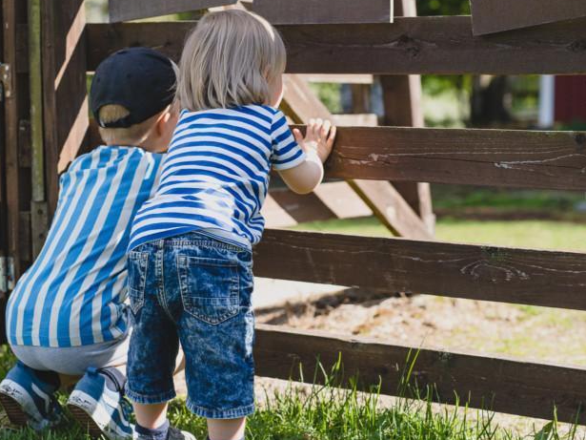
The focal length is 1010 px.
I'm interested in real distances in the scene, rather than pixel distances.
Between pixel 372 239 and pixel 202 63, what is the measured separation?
3.14 feet

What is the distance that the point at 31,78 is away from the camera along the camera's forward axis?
4025 millimetres

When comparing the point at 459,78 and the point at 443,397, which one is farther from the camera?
the point at 459,78

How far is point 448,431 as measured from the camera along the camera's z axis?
3.42m

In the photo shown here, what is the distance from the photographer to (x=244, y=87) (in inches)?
124

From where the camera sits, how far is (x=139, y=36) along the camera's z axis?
156 inches

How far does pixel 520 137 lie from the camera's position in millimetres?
3389

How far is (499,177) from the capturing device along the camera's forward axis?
3.43 metres

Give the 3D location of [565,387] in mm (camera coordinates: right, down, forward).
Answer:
(885, 543, 3372)

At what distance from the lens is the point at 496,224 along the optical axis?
9485mm

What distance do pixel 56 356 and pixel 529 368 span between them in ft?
5.19

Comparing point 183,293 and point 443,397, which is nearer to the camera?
point 183,293

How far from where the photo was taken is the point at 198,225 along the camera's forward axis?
299 centimetres

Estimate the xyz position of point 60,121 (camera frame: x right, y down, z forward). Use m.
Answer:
(-0.93, -0.39, 4.00)

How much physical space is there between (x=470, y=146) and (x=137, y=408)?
4.62ft

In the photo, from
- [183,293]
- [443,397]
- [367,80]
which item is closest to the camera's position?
[183,293]

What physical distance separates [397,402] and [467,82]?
18.8 meters

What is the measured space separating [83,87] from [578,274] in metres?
2.05

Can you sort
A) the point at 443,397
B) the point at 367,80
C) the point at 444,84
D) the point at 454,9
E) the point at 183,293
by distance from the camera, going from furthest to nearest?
the point at 444,84 > the point at 454,9 > the point at 367,80 > the point at 443,397 > the point at 183,293

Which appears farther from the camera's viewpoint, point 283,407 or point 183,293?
point 283,407

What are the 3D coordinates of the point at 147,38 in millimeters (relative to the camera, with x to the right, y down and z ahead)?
(-572, -711, 3930)

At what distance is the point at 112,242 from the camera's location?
3447 millimetres

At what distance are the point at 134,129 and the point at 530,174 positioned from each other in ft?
4.36
